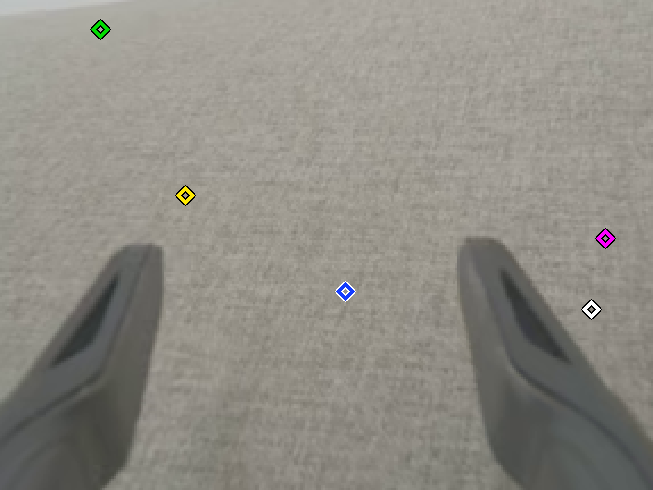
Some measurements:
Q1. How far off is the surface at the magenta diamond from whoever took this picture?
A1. 138 millimeters

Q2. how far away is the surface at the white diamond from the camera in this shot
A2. 126 millimeters

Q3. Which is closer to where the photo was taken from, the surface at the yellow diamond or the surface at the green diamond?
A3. The surface at the yellow diamond

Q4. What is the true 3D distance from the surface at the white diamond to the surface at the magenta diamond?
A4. 19 millimeters

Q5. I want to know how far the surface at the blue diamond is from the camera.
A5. 144 millimeters

